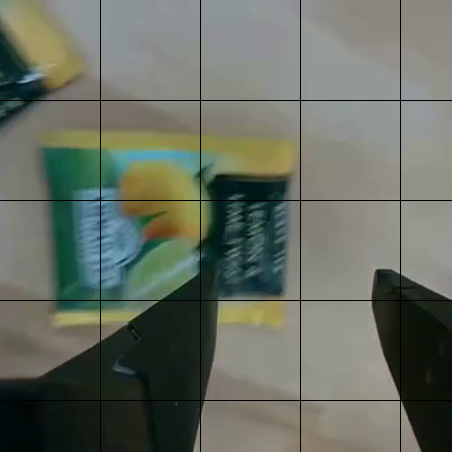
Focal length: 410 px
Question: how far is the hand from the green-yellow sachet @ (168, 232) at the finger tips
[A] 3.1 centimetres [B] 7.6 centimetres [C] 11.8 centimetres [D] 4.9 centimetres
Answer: D

